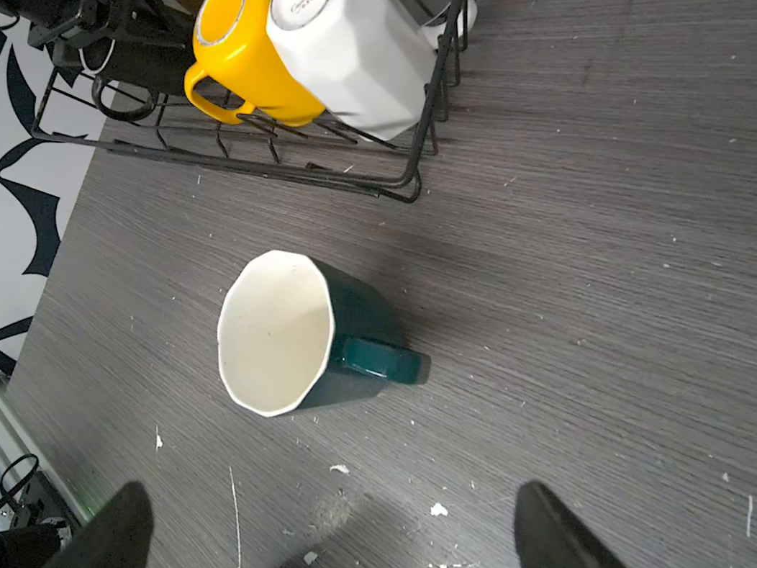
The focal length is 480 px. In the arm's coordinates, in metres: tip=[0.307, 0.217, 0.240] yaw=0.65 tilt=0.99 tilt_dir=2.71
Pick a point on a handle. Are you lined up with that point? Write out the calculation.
Handle: pixel (368, 357)
Spot straight below the gripper: (579, 456)
Offset right in the image ~ -0.073 m
Offset up in the image ~ 0.043 m
Image right, in the arm's axes = (cos(yaw), sin(yaw)) = (cos(0.65), sin(0.65)) = (0.796, 0.605)
Image up, in the arm's axes = (-sin(yaw), cos(yaw)) = (-0.605, 0.796)
Move = offset right * image right + offset up * image up = -0.073 * (0.796, 0.605) + 0.043 * (-0.605, 0.796) = (-0.084, -0.010) m
New position = tip + move = (0.307, 0.217) + (-0.084, -0.010) = (0.223, 0.207) m
Length of the move = sqrt((-0.084)**2 + (-0.010)**2) = 0.085 m
Lined up (within 0.02 m)? 0.085 >= 0.02, so no
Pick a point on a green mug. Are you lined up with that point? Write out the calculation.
Green mug: pixel (310, 330)
Spot straight below the gripper: (579, 456)
Offset right in the image ~ -0.155 m
Offset up in the image ~ 0.072 m
Image right, in the arm's axes = (cos(yaw), sin(yaw)) = (cos(0.65), sin(0.65)) = (0.796, 0.605)
Image up, in the arm's axes = (-sin(yaw), cos(yaw)) = (-0.605, 0.796)
Move = offset right * image right + offset up * image up = -0.155 * (0.796, 0.605) + 0.072 * (-0.605, 0.796) = (-0.167, -0.036) m
New position = tip + move = (0.307, 0.217) + (-0.167, -0.036) = (0.140, 0.181) m
Length of the move = sqrt((-0.167)**2 + (-0.036)**2) = 0.171 m
Lined up (within 0.02 m)? 0.171 >= 0.02, so no
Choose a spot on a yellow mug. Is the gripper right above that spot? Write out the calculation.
Yellow mug: pixel (233, 48)
Spot straight below the gripper: (579, 456)
Offset right in the image ~ -0.152 m
Offset up in the image ~ 0.233 m
Image right, in the arm's axes = (cos(yaw), sin(yaw)) = (cos(0.65), sin(0.65)) = (0.796, 0.605)
Image up, in the arm's axes = (-sin(yaw), cos(yaw)) = (-0.605, 0.796)
Move = offset right * image right + offset up * image up = -0.152 * (0.796, 0.605) + 0.233 * (-0.605, 0.796) = (-0.262, 0.094) m
New position = tip + move = (0.307, 0.217) + (-0.262, 0.094) = (0.045, 0.311) m
Length of the move = sqrt((-0.262)**2 + 0.094**2) = 0.278 m
Lined up (within 0.02 m)? 0.278 >= 0.02, so no
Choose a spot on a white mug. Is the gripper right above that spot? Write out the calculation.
White mug: pixel (358, 54)
Spot straight below the gripper: (579, 456)
Offset right in the image ~ -0.062 m
Offset up in the image ~ 0.196 m
Image right, in the arm's axes = (cos(yaw), sin(yaw)) = (cos(0.65), sin(0.65)) = (0.796, 0.605)
Image up, in the arm's axes = (-sin(yaw), cos(yaw)) = (-0.605, 0.796)
Move = offset right * image right + offset up * image up = -0.062 * (0.796, 0.605) + 0.196 * (-0.605, 0.796) = (-0.168, 0.119) m
New position = tip + move = (0.307, 0.217) + (-0.168, 0.119) = (0.139, 0.336) m
Length of the move = sqrt((-0.168)**2 + 0.119**2) = 0.206 m
Lined up (within 0.02 m)? 0.206 >= 0.02, so no
